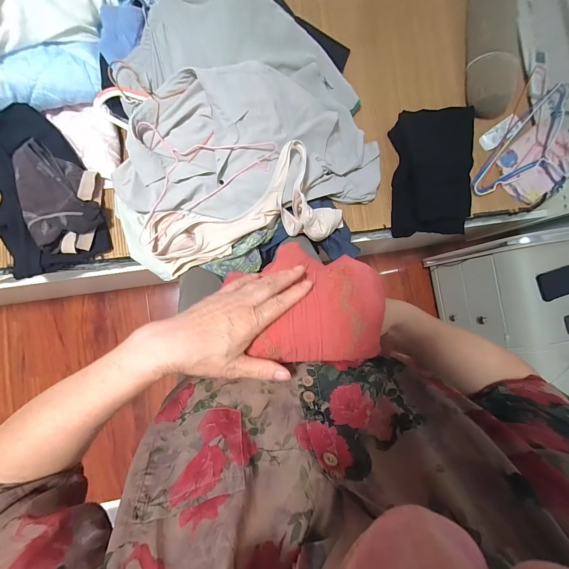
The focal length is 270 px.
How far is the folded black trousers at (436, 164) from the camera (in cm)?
75.8
